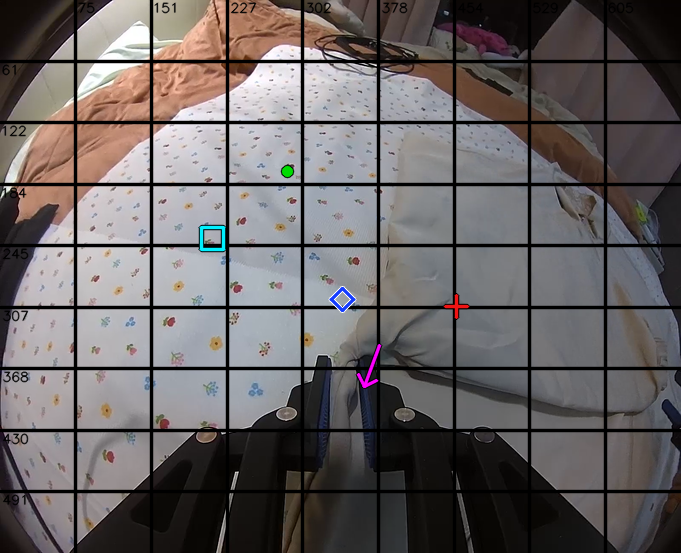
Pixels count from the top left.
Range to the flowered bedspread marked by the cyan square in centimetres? Relative to the camera, the flowered bedspread marked by the cyan square sits at a depth of 16.3 centimeters.
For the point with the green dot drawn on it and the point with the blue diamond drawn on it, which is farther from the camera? Seen from the camera, of the point with the green dot drawn on it and the point with the blue diamond drawn on it the further one is the point with the green dot drawn on it.
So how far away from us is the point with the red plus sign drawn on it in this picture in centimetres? The camera sees the point with the red plus sign drawn on it at a depth of 14.1 centimeters.
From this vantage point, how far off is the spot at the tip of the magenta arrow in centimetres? Relative to the camera, the spot at the tip of the magenta arrow sits at a depth of 10.0 centimeters.
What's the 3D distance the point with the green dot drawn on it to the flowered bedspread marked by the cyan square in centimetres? Measured in 3D, the distance from the point with the green dot drawn on it to the flowered bedspread marked by the cyan square is 9.7 centimeters.
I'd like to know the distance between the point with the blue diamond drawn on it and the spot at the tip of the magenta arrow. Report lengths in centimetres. Taking depth into account, the point with the blue diamond drawn on it and the spot at the tip of the magenta arrow are 6.4 centimeters apart.
